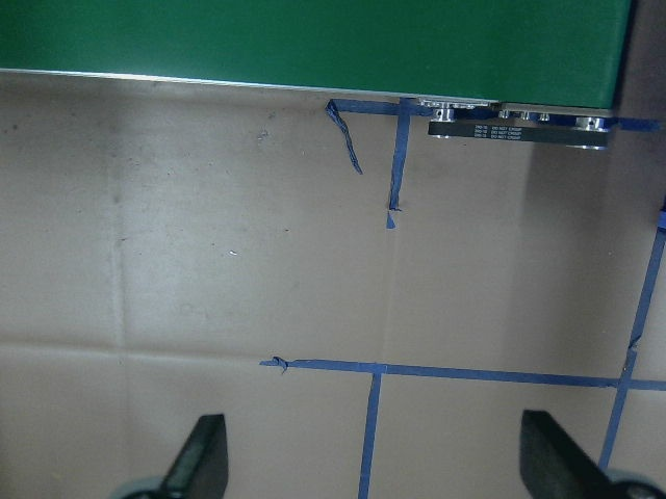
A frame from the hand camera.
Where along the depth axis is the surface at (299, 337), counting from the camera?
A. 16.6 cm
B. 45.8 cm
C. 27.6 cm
B

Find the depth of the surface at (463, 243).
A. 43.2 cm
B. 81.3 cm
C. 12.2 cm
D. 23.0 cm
A

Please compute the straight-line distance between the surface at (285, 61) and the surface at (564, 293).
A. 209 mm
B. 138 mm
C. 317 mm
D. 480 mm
C

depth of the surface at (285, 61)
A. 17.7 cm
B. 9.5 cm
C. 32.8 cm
C

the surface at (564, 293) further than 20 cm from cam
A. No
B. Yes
B

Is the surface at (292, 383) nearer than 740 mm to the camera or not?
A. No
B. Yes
B

